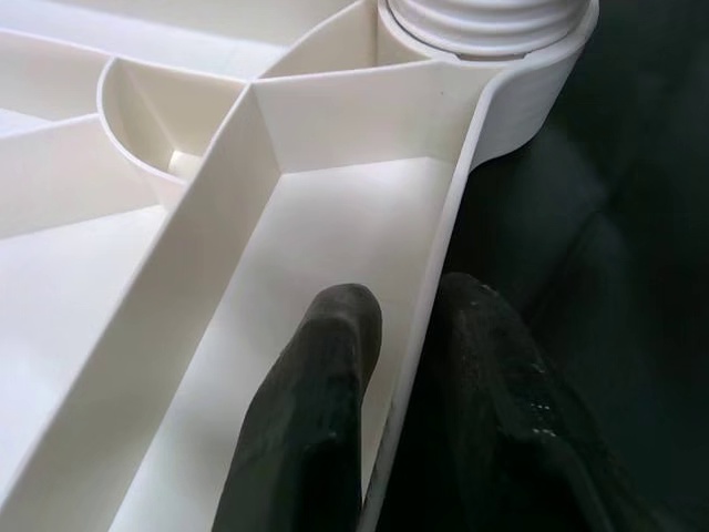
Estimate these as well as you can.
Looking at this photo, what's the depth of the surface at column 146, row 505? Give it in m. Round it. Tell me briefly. It's about 0.11 metres away.
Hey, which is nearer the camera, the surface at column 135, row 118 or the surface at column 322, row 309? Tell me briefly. The surface at column 322, row 309, I think.
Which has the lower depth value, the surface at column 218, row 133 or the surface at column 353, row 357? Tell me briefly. The closer one is the surface at column 353, row 357.
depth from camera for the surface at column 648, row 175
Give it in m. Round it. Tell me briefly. Around 0.14 metres.
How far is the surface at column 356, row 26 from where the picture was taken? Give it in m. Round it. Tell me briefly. The camera is 0.15 metres from the surface at column 356, row 26.
